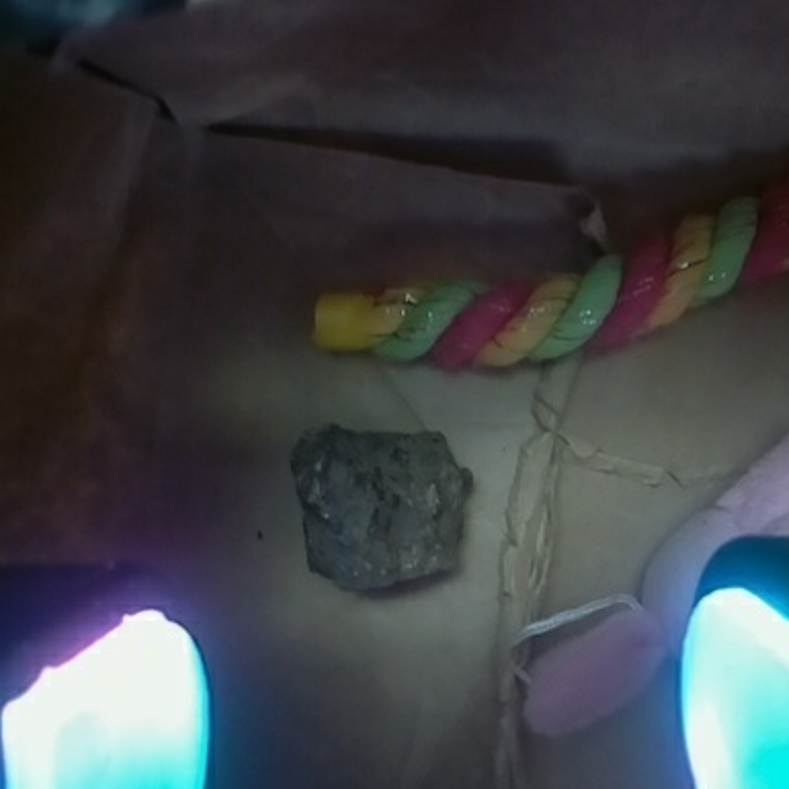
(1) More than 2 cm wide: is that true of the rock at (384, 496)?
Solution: Yes.
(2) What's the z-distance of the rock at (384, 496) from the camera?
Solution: 13.0 cm or so.
